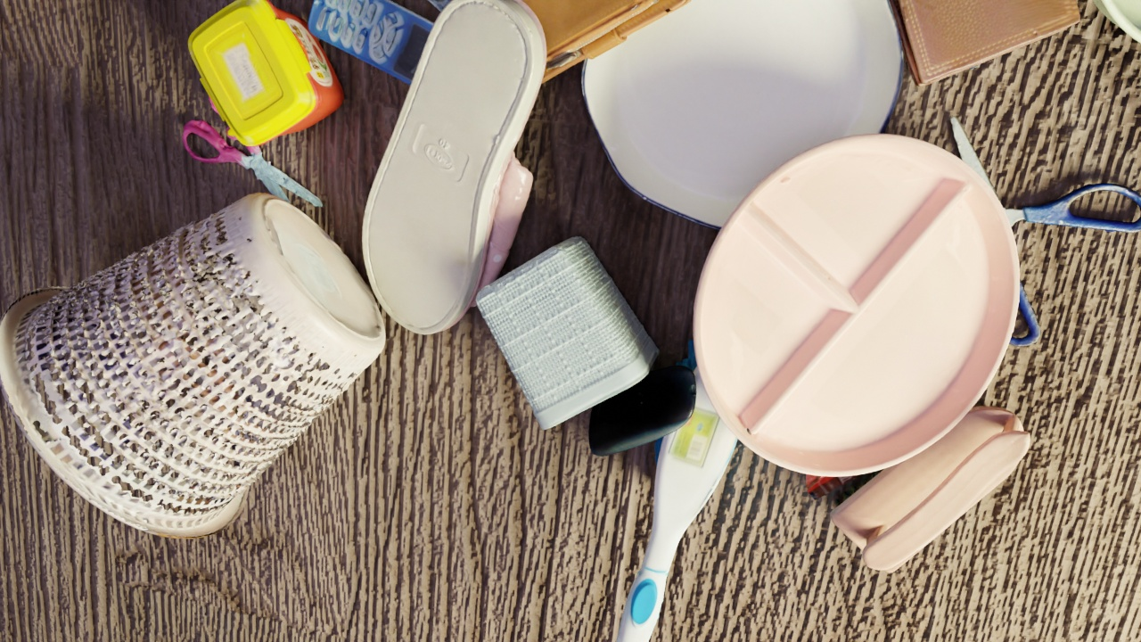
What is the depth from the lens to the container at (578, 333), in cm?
61.0
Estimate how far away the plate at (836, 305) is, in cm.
54.4
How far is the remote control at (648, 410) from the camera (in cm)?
60.6
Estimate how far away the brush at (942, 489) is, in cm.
58.8
